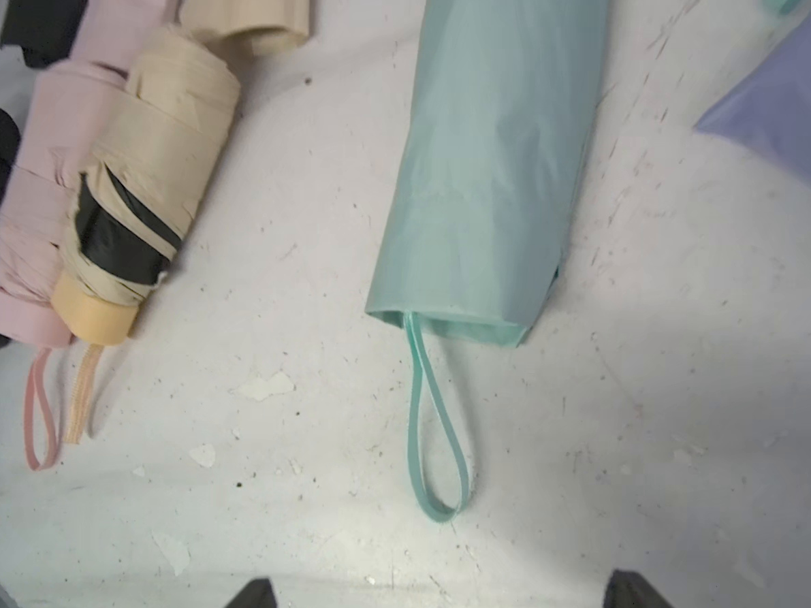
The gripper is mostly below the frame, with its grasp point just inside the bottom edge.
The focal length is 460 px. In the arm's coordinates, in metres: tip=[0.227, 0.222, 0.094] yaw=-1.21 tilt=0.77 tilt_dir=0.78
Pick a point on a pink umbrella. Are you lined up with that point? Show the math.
Pink umbrella: at (35, 223)
Where the gripper would land if lowered straight down: (521, 542)
Error right in the picture ≈ -0.267 m
Error up in the picture ≈ 0.147 m
Picture right, in the arm's axes = (cos(yaw), sin(yaw)) = (cos(-1.21), sin(-1.21)) = (0.353, -0.936)
Picture up, in the arm's axes = (-sin(yaw), cos(yaw)) = (0.936, 0.353)
Move = error right × picture right + error up × picture up = -0.267 × (0.353, -0.936) + 0.147 × (0.936, 0.353) = (0.043, 0.302) m
New position = tip + move = (0.227, 0.222) + (0.043, 0.302) = (0.270, 0.524) m
Distance to move = √(0.043² + 0.302²) = 0.305 m
Lined up (within 0.02 m)? 0.305 ≥ 0.02, so no
